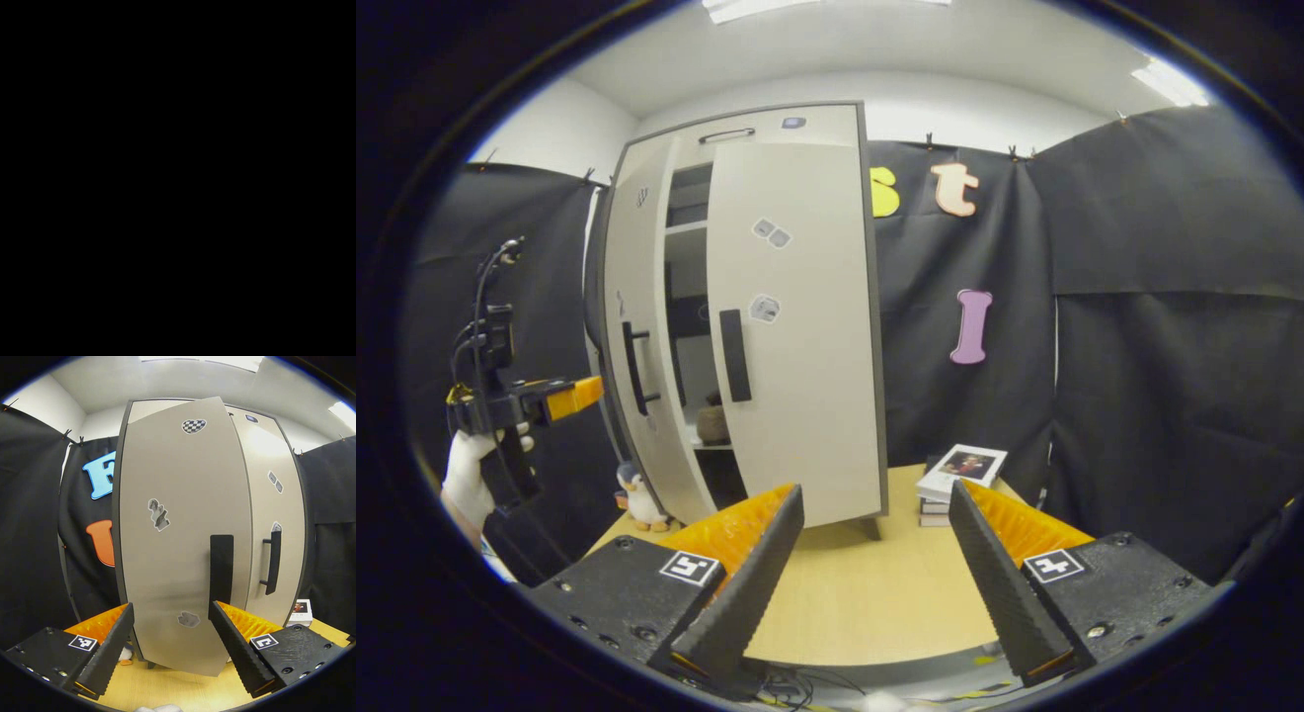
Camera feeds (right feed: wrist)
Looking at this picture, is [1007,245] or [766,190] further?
[1007,245]

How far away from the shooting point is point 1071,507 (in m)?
0.877

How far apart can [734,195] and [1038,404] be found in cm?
126.9

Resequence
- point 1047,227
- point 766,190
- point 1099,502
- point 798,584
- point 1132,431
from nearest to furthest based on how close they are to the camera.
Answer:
point 766,190 < point 798,584 < point 1132,431 < point 1099,502 < point 1047,227

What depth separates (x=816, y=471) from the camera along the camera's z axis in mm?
522

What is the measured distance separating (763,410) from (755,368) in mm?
76

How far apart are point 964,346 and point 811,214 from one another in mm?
825

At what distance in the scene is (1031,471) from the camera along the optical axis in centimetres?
109.4

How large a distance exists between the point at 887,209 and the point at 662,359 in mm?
985

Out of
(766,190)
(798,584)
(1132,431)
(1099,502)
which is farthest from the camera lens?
(1099,502)

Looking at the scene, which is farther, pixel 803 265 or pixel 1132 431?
pixel 1132 431

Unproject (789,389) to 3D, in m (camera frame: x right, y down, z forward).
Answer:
(-0.064, 0.060, 0.484)

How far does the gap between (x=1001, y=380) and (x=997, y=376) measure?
0.067 feet

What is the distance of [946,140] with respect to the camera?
964 mm

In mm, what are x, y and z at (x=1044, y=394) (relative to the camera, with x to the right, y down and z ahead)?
(848, 175, 1031)

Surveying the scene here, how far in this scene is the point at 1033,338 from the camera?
39.57 inches

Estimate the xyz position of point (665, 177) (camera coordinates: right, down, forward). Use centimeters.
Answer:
(-24.2, -28.2, 33.1)

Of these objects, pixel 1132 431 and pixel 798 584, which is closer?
pixel 798 584

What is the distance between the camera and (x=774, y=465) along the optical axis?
0.499 metres

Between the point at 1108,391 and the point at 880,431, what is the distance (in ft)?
2.843

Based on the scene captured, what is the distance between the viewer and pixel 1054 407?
3.391 feet

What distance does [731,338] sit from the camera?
0.438 m

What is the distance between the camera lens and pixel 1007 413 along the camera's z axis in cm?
107.1
